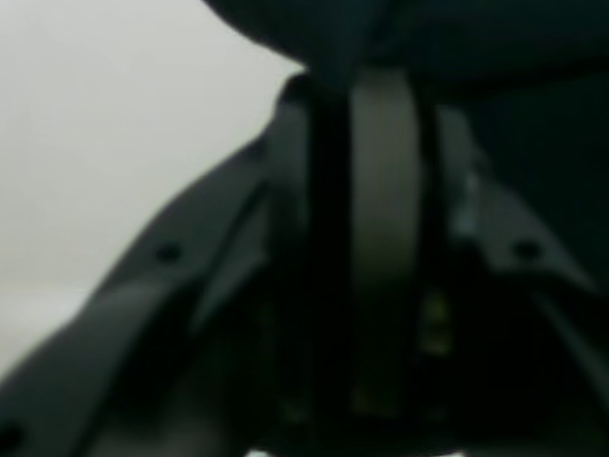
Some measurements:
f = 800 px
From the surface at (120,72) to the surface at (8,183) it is 6.4 centimetres.
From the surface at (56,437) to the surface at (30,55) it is 25.1 centimetres.
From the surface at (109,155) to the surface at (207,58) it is 5.1 centimetres.
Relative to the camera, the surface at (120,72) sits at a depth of 27.5 centimetres.
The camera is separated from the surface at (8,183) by 30.1 centimetres.
